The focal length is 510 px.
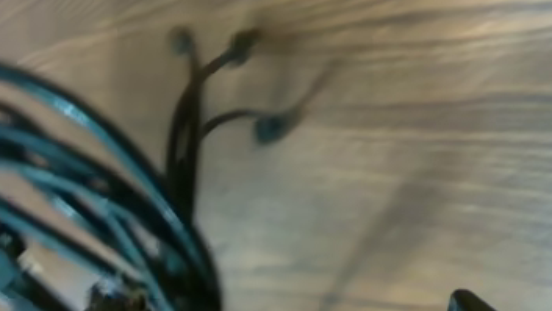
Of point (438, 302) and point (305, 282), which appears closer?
point (438, 302)

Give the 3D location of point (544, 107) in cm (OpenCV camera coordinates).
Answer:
(8.7, -1.6, 15.8)

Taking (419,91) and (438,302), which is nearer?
(419,91)

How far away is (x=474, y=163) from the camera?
7.30 inches

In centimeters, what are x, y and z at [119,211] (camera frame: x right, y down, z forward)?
(-4.5, 1.6, 15.0)

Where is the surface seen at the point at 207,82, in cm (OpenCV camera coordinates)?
(-3.9, -4.3, 29.5)

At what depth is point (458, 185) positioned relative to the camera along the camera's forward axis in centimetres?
19.4

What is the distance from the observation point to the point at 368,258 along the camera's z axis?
249 millimetres

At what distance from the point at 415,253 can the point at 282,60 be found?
108 millimetres

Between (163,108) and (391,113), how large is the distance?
0.19m

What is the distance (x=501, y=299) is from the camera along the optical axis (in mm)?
199

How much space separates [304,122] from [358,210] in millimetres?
49

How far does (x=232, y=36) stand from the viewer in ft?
0.86

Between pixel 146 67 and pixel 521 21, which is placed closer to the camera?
pixel 521 21

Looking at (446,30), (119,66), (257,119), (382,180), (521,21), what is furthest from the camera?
(119,66)

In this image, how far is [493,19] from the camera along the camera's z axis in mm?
160

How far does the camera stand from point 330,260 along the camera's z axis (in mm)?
272

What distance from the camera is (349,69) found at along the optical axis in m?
0.21

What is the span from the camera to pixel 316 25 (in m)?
0.22

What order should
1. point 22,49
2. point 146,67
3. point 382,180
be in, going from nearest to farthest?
point 382,180, point 146,67, point 22,49

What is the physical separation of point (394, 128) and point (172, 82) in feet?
0.55

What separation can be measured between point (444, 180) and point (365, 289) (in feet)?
0.29

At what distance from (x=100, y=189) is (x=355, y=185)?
123mm
